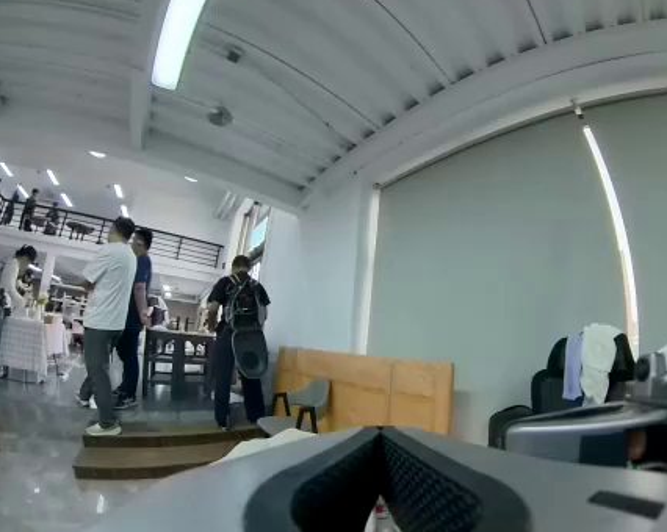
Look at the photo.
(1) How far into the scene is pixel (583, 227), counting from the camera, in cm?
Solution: 83.8 centimetres
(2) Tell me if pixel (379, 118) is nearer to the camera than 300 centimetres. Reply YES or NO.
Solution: YES
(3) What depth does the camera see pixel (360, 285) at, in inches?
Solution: 76.0 inches
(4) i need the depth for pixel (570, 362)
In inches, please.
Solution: 22.2 inches
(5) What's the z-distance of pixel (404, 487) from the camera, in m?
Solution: 0.066 metres
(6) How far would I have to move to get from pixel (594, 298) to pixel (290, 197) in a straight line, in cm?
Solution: 302.3 centimetres
